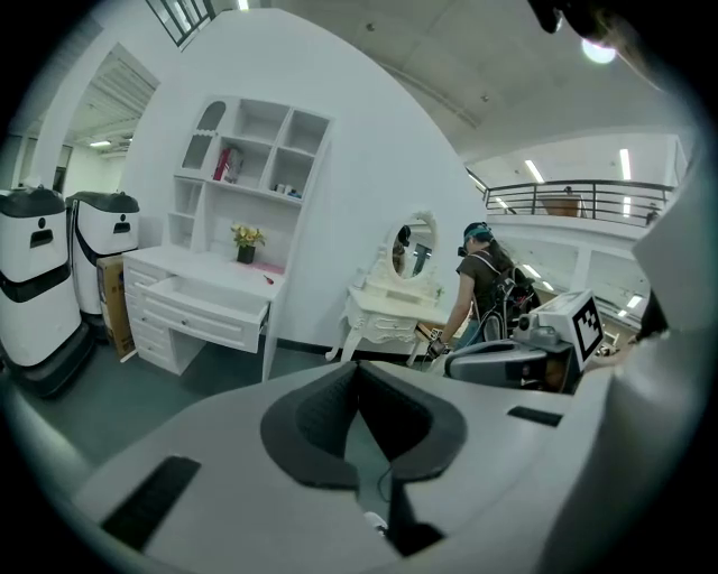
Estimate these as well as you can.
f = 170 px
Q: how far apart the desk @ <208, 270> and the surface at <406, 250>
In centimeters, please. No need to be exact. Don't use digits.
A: one hundred fifty-four centimetres
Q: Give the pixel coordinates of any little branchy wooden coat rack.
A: not in frame
